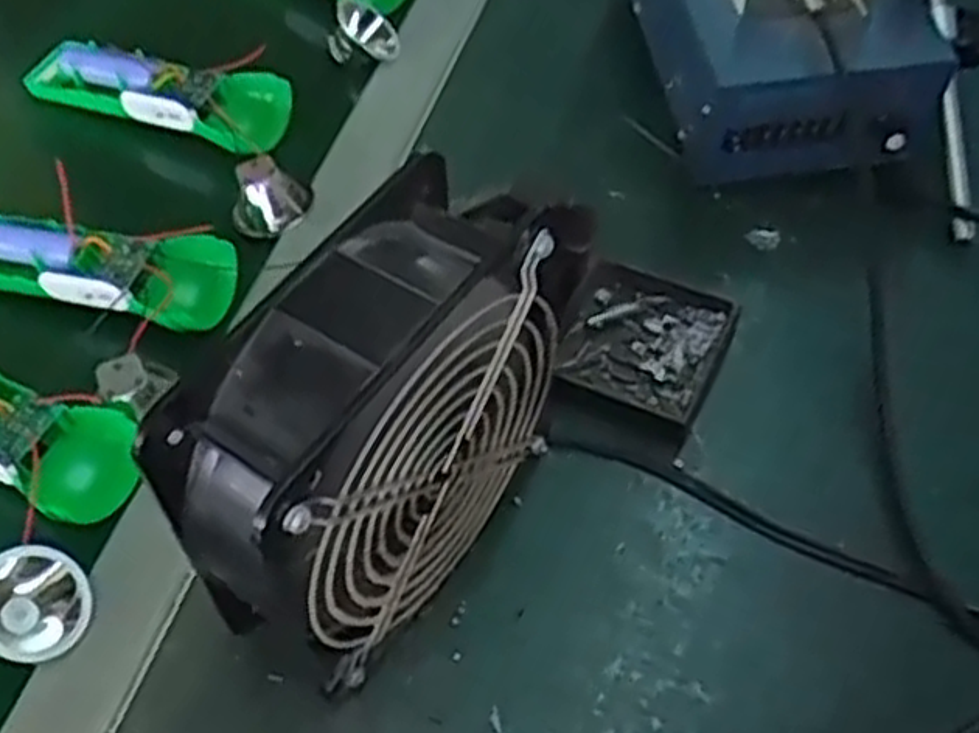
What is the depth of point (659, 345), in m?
0.473
